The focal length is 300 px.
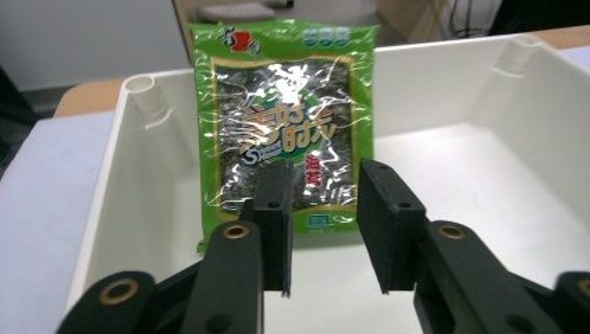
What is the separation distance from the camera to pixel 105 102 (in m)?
0.329

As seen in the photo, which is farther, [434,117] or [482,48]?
[434,117]

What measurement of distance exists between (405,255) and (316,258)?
121 millimetres

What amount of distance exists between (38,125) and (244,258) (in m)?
0.313

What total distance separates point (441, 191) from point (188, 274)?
20.8cm

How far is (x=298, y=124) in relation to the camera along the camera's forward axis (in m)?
0.183

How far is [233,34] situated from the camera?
0.172m

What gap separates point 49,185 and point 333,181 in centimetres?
21.6

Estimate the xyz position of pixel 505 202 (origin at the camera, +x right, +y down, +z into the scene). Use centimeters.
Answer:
(15.5, 2.6, 22.1)

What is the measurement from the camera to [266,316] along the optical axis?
16.9 cm

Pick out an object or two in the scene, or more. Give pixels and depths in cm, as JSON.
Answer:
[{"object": "white bin", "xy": [480, 89], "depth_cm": 25.3}, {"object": "green seaweed snack packet", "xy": [290, 131], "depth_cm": 18.2}]

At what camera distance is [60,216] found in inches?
8.31

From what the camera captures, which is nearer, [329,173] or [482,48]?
[329,173]

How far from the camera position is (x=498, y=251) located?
0.196m

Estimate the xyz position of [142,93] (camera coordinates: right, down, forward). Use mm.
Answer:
(-91, -43, 178)

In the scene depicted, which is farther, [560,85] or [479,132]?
[479,132]

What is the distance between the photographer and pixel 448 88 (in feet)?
0.803

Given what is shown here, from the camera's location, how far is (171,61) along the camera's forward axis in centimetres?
128.8
